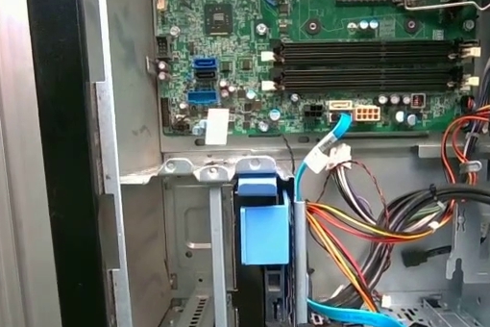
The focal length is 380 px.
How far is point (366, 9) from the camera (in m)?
0.29
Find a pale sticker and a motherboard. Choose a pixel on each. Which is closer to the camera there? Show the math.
Pale sticker: at (217, 129), depth ~ 24.1 cm
Motherboard: at (275, 45), depth ~ 27.4 cm
Comparison: 24.1 < 27.4
Closer: pale sticker
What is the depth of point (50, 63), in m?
0.14
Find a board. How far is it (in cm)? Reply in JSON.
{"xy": [208, 16], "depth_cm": 28.7}
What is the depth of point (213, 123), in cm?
24.2
